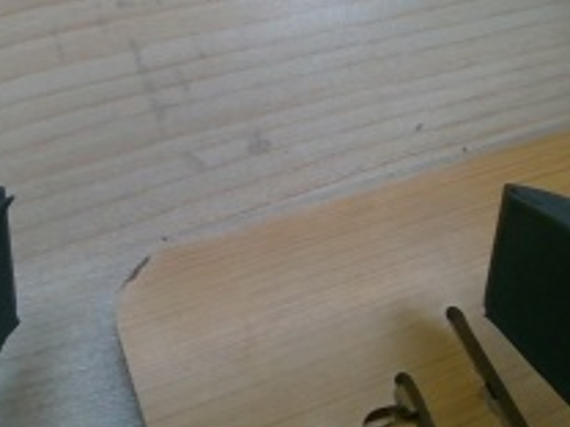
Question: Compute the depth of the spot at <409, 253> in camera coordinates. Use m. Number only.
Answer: 0.120

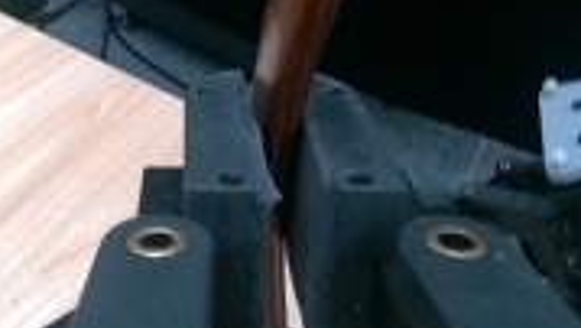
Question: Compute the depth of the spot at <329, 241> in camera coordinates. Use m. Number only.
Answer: 0.083

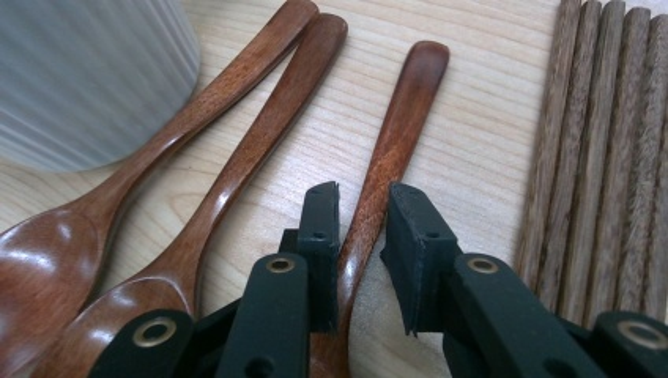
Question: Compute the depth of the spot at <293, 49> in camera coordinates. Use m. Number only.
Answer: 0.143

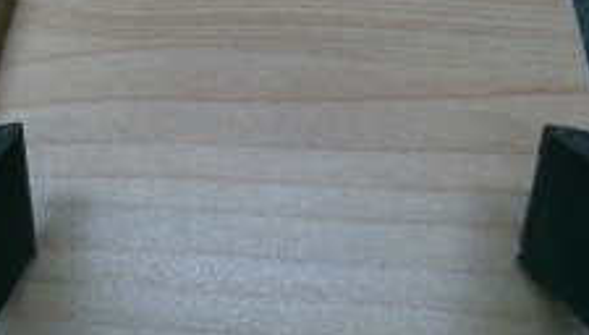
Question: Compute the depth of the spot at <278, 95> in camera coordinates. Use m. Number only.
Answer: 0.113

